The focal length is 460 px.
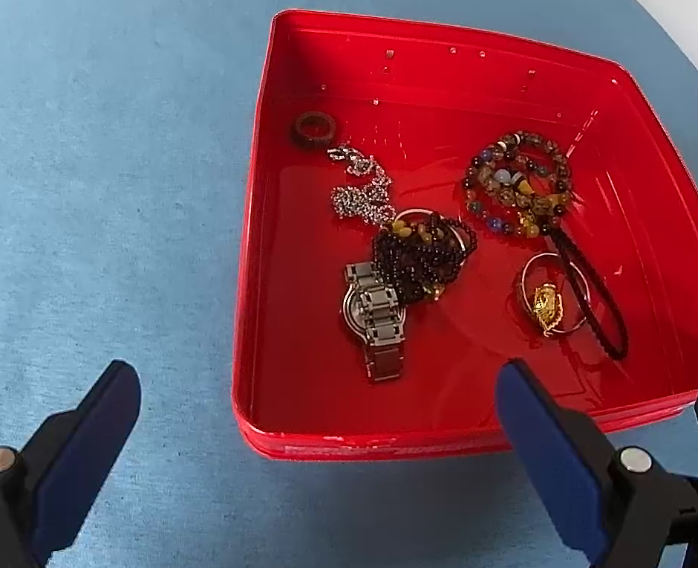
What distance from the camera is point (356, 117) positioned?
27.0 cm

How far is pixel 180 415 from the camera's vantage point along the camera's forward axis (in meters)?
0.178

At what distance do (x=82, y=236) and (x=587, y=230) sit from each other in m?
0.291

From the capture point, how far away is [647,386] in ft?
0.699

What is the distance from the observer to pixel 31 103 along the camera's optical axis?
24.6 centimetres

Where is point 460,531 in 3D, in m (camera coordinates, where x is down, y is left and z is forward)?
(0.105, -0.049, 0.171)

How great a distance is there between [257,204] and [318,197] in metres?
0.065

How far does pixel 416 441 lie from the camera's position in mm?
142

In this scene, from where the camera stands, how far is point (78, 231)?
0.684 ft

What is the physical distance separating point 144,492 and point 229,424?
4.7 centimetres

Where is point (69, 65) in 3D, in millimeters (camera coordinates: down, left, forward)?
(-161, 209, 267)

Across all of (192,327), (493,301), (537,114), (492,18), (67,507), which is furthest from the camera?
(492,18)

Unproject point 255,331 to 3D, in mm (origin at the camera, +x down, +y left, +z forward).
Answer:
(21, 40, 194)

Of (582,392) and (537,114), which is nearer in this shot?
(582,392)

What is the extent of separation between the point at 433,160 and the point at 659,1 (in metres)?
0.685

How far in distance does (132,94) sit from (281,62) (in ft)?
0.358

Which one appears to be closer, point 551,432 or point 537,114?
point 551,432

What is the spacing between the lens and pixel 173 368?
18.6 centimetres

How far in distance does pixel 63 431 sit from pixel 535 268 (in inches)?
9.05

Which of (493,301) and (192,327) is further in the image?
(493,301)

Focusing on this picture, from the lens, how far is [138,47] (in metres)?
0.283

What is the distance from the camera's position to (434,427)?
0.191 metres

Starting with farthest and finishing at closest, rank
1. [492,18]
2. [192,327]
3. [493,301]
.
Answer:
1. [492,18]
2. [493,301]
3. [192,327]
